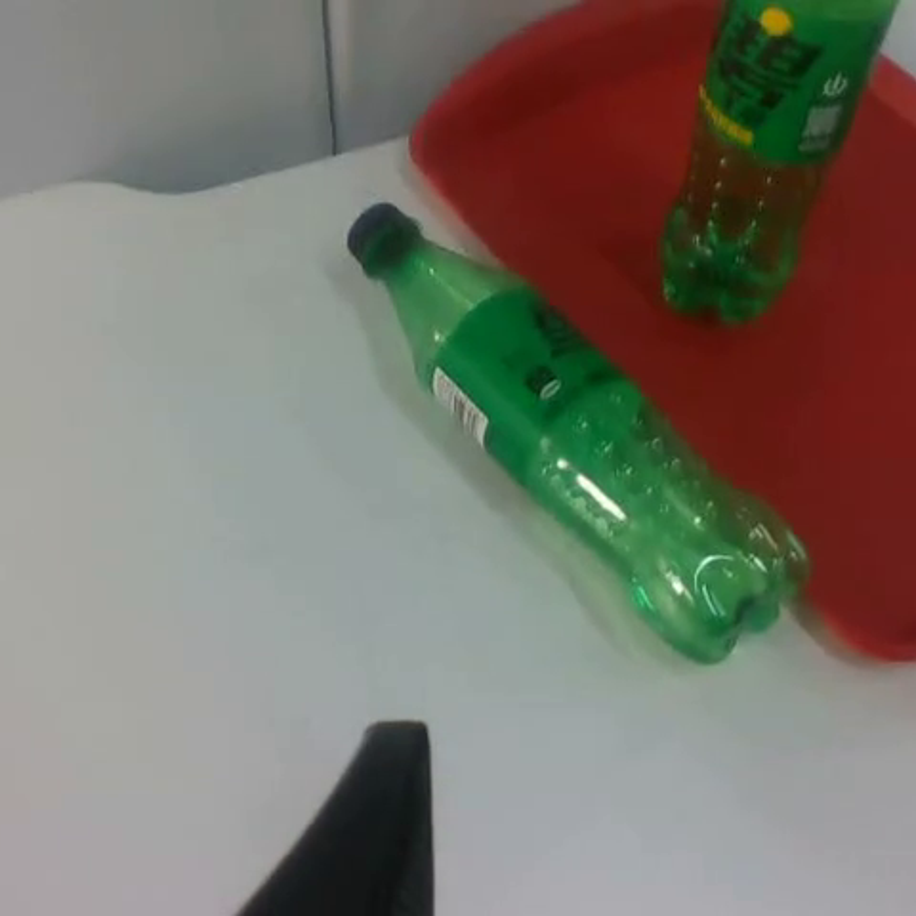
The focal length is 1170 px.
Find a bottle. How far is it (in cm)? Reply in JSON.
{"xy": [707, 563], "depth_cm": 40.7}
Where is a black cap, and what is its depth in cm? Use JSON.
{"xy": [384, 229], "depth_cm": 50.2}
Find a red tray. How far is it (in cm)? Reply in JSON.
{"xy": [888, 409], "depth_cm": 50.4}
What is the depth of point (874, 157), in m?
0.599
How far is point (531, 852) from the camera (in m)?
0.393
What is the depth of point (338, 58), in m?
0.581
